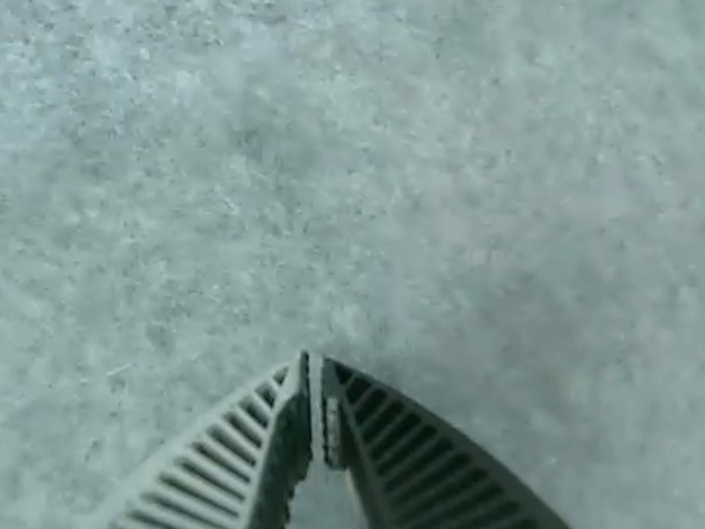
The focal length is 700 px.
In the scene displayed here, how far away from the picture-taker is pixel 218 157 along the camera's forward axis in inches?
6.30

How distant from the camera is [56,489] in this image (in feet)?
0.49

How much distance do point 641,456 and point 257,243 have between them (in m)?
0.11

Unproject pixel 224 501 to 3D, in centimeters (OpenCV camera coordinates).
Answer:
(-1.7, 3.1, 9.2)

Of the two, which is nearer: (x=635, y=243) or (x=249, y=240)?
(x=249, y=240)

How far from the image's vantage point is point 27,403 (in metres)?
0.15

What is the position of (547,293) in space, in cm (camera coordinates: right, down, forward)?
(5.0, 0.7, 17.8)

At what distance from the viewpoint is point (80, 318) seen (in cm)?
15.2

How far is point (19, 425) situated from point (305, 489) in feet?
0.20

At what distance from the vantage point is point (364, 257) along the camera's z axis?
0.549 ft

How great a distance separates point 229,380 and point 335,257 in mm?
37

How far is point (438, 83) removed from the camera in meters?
0.17

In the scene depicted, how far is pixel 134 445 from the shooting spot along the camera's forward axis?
15.4 cm

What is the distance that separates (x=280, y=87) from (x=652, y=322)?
114mm

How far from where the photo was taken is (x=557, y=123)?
0.18 meters

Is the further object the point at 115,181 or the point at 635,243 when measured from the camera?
the point at 635,243

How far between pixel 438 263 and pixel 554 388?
4.4 centimetres

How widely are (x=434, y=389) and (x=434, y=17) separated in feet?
0.30

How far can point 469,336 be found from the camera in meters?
0.17

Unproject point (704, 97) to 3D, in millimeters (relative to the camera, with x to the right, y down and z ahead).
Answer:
(97, -46, 192)
